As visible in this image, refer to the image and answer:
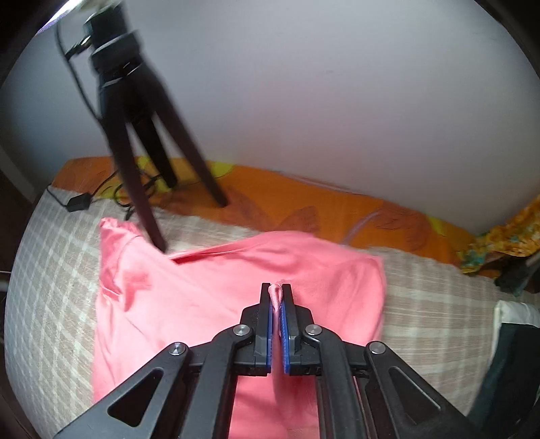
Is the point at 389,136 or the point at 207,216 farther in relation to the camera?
the point at 207,216

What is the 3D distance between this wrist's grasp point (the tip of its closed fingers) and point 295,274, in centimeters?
3.4

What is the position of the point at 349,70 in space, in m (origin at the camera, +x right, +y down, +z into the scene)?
(0.053, -0.113, 0.104)

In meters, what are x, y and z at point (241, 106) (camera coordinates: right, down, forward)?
(-0.026, -0.111, 0.155)

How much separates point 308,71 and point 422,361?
0.260m

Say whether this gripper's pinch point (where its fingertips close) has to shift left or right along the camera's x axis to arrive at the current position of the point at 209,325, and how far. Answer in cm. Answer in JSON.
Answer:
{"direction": "left", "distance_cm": 4.6}

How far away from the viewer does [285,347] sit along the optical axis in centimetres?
7.4

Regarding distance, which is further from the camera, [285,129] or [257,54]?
[285,129]

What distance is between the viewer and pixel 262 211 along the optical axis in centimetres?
20.0

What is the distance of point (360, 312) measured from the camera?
0.133 meters

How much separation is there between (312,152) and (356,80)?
0.280 ft

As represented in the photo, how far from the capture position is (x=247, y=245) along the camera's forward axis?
0.555ft

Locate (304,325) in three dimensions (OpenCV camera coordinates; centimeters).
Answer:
(1.4, 4.0, 8.6)

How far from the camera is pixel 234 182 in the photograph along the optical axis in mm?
215

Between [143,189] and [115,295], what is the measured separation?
0.314ft

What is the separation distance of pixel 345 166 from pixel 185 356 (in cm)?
19.7

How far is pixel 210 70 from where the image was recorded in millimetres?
125

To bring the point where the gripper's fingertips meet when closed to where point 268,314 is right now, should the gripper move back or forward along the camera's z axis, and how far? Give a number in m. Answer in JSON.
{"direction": "back", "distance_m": 0.037}

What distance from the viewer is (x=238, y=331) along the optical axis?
0.078m

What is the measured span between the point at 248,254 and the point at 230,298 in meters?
0.038

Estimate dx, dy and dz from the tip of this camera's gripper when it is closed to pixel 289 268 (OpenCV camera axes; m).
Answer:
(0.012, -0.010, 0.031)

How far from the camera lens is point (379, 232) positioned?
0.193m

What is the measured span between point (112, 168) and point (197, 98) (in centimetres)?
19.3

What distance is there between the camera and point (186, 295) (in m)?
0.144
